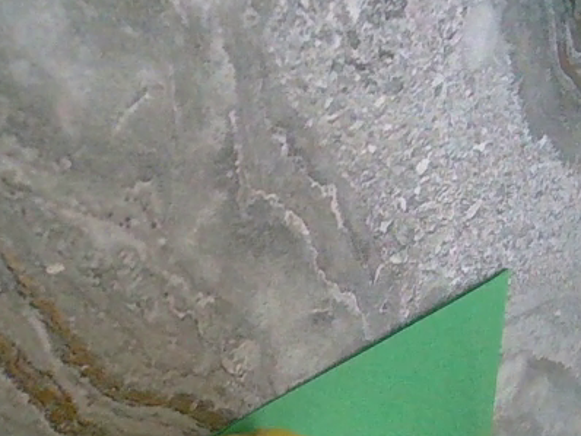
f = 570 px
camera-nearest of the surface at x=53, y=31 and the surface at x=429, y=327 = The surface at x=53, y=31.
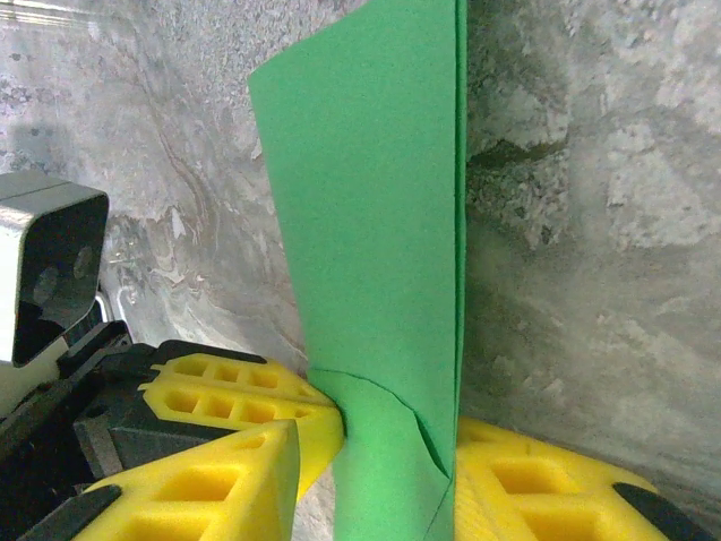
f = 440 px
camera-nearest of the surface at x=169, y=254 and the surface at x=60, y=23 = The surface at x=169, y=254.
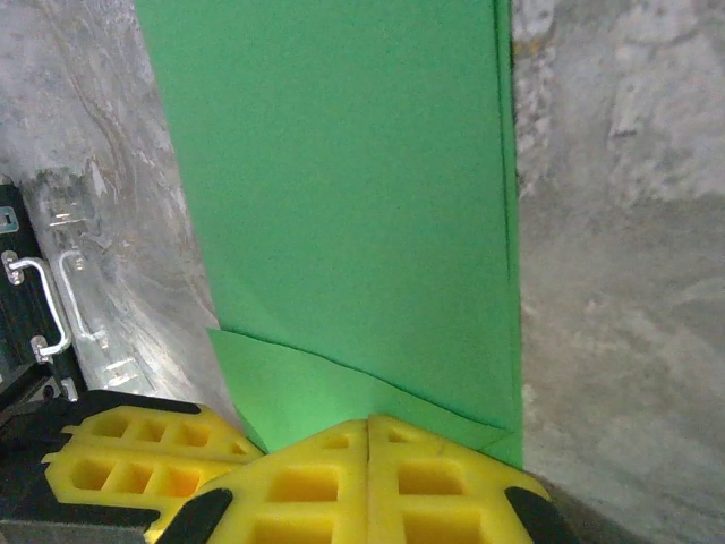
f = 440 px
camera-nearest of the surface at x=175, y=185 and the surface at x=316, y=196 = The surface at x=316, y=196.
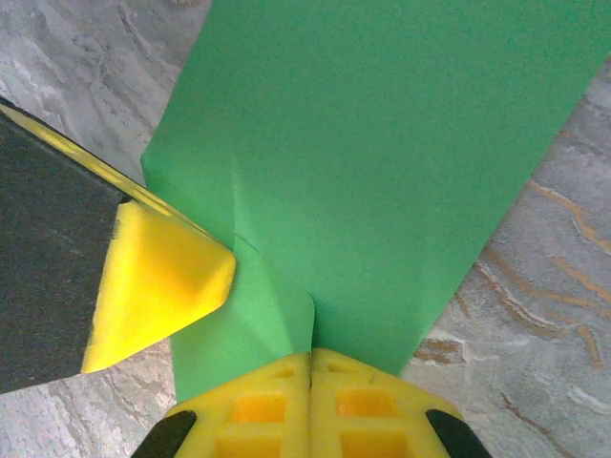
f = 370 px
camera-nearest of the surface at x=467, y=204 and the surface at x=196, y=113 = The surface at x=467, y=204.
